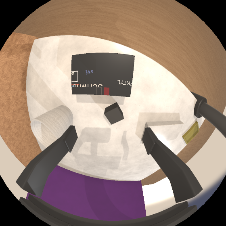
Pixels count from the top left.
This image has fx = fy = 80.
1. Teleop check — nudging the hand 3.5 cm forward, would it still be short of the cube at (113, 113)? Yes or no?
yes
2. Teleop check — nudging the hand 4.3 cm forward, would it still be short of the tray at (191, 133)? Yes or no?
yes
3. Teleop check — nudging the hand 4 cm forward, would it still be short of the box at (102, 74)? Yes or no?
yes
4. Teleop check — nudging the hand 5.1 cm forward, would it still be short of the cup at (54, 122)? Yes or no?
no
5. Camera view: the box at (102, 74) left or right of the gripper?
left
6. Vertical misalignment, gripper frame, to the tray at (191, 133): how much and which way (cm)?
13.3 cm down
